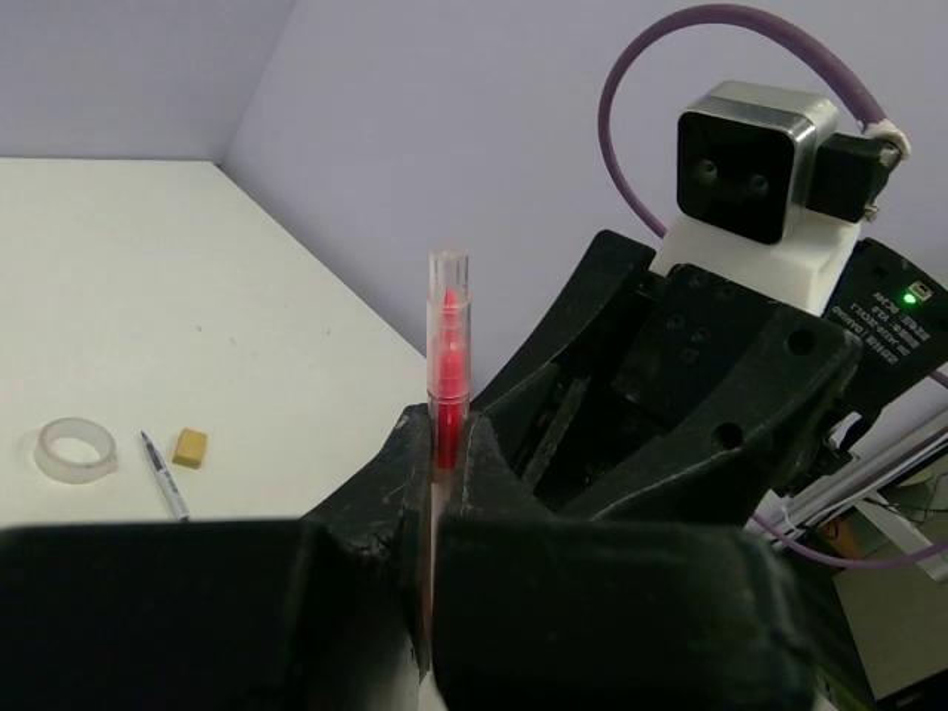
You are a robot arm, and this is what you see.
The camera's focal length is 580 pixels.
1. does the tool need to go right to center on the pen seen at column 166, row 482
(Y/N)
N
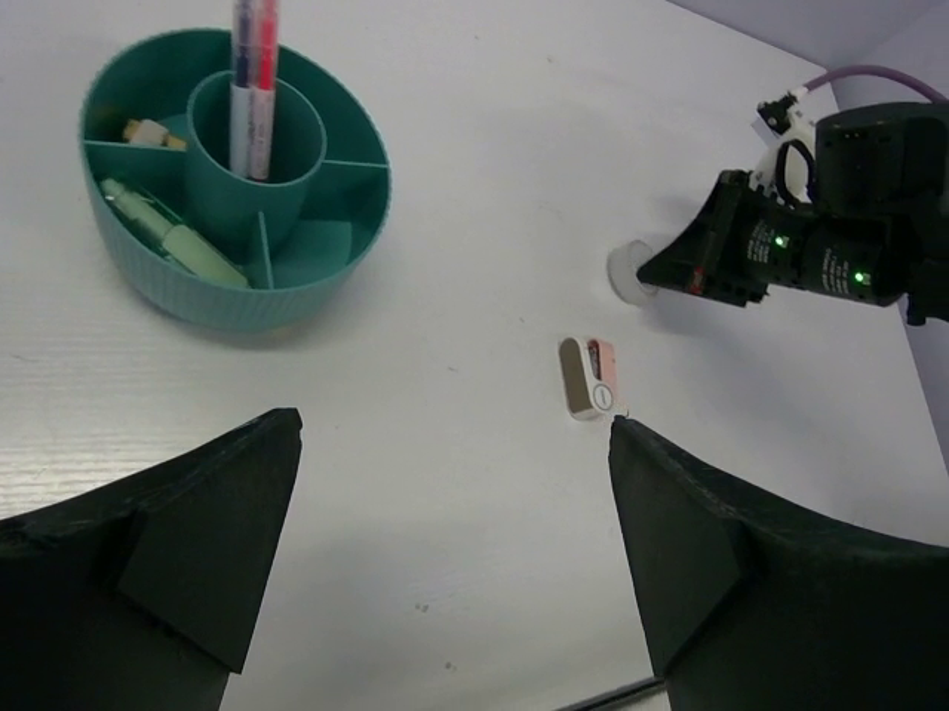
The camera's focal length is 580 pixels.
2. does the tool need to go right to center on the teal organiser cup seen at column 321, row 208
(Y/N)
N
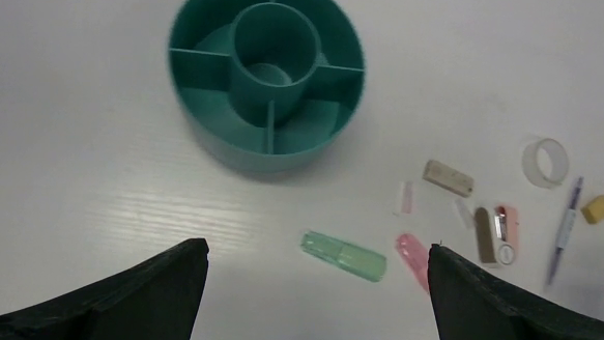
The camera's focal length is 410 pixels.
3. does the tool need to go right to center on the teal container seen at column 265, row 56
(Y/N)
N
